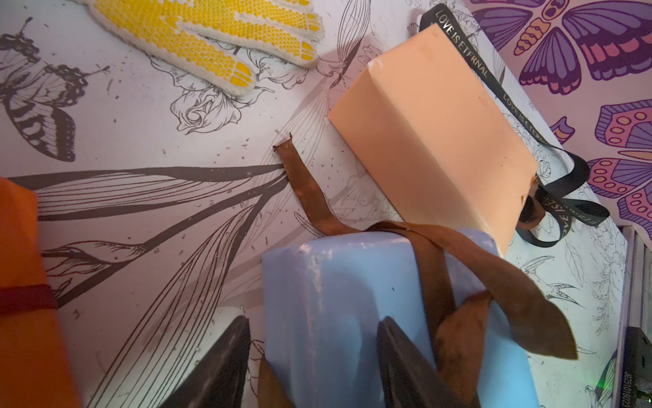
Question: Using a camera frame where z increases straight out from the lens, is the z value of the black lettered ribbon seen at (x=582, y=210) larger than that of the brown ribbon seen at (x=510, y=281)?
Answer: Yes.

Question: If the photo were a map with north at the top, would the brown ribbon seen at (x=510, y=281) be south of the black lettered ribbon seen at (x=582, y=210)?
Answer: Yes.

Question: Would the brown ribbon seen at (x=510, y=281) take up more of the picture if it were relocated to the black lettered ribbon seen at (x=582, y=210)'s position?
Answer: No.

Question: If the black lettered ribbon seen at (x=582, y=210) were shoved to the right across the picture, would it head toward the edge or the middle?
Answer: The edge.

